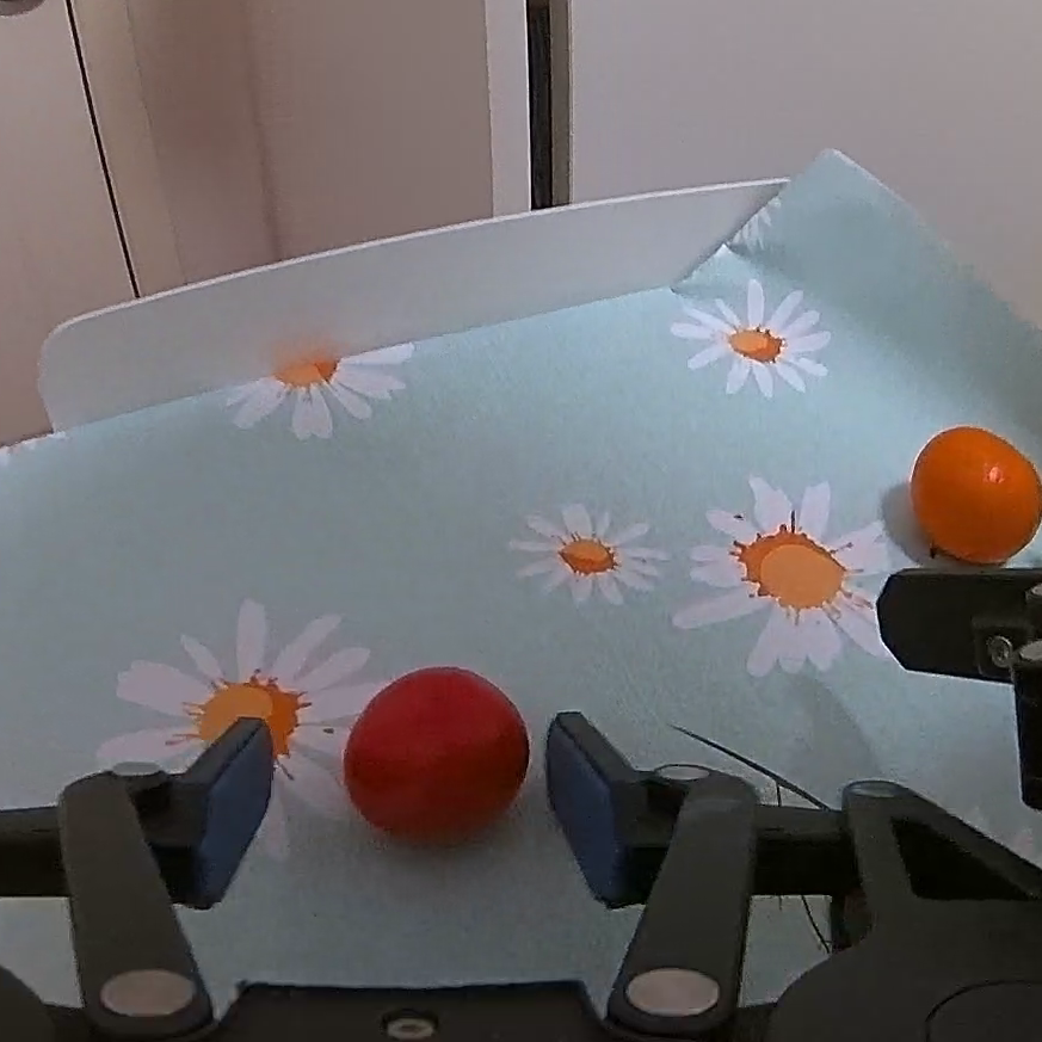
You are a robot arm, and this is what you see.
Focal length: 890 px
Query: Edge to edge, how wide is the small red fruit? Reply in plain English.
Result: 33 mm
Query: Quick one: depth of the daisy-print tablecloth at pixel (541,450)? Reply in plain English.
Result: 243 mm or so.
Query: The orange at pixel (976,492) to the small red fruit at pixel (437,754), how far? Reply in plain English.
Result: 145 mm or so.
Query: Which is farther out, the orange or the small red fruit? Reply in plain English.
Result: The orange sits farther back.
